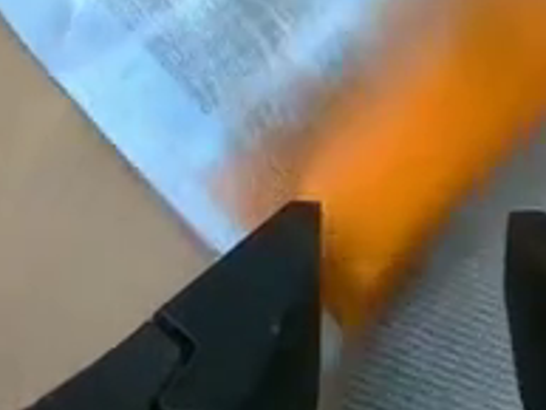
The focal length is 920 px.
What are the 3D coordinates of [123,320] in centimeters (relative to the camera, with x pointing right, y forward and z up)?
(-1.6, 10.5, -1.2)

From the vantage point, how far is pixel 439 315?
0.116 m

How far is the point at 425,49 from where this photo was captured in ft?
0.394

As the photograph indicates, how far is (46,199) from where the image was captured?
0.105 metres

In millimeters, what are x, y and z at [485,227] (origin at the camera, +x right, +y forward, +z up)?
(28, 120, -3)

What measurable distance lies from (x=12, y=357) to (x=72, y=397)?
3.8 cm

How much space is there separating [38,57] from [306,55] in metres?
0.033

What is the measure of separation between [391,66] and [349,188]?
0.017 meters

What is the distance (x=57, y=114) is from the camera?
0.108m

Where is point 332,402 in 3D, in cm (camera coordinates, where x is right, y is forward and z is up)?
(0.7, 11.0, -2.3)

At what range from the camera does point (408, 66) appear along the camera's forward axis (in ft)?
0.390

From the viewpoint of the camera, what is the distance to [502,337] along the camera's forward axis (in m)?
0.118

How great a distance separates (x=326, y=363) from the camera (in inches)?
4.36

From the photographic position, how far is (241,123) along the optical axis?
11.3 cm

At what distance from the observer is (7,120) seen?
0.106 m

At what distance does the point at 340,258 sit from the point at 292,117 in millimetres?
19
